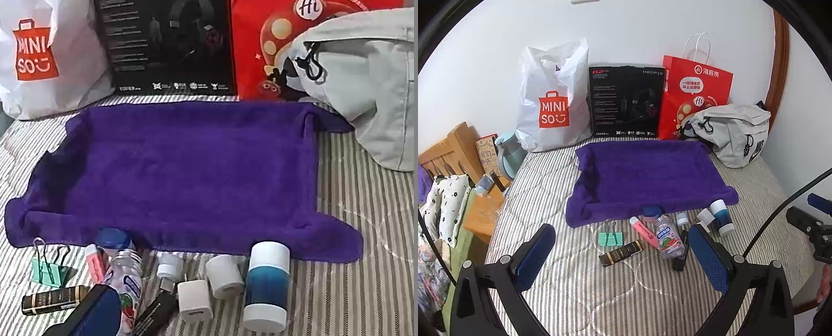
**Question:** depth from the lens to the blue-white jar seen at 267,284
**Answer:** 273 mm.

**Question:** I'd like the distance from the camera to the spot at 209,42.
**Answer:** 488 mm.

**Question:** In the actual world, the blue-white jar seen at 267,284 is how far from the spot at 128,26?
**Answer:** 422 mm.

